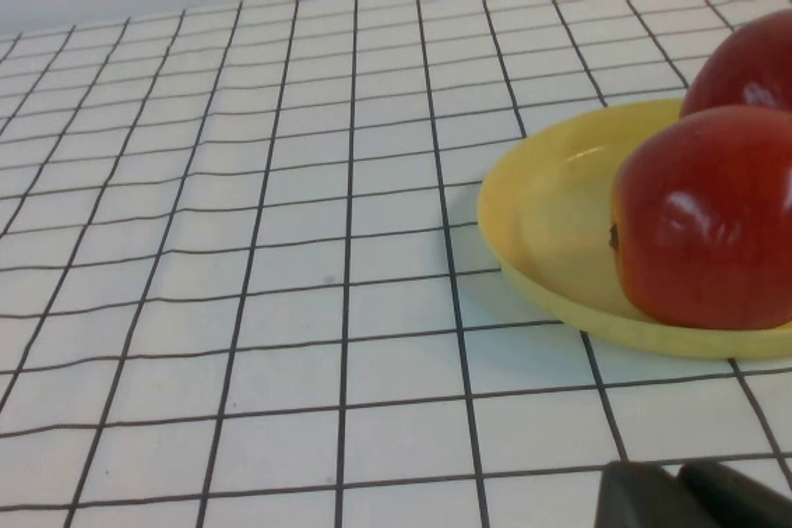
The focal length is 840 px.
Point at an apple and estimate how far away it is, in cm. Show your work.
Position in the image: (703, 194)
Edges: (701, 113), (701, 327)
Size in the image = 327 - 113 = 214 px
Actual size ≈ 7.2 cm
Depth = focal length × actual size / size in the image = 840 × 7.2 / 214 = 28.3 cm
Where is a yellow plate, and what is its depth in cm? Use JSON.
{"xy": [545, 196], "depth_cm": 40.7}
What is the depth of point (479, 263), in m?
0.379
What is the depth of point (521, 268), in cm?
36.1
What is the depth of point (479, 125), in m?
0.484
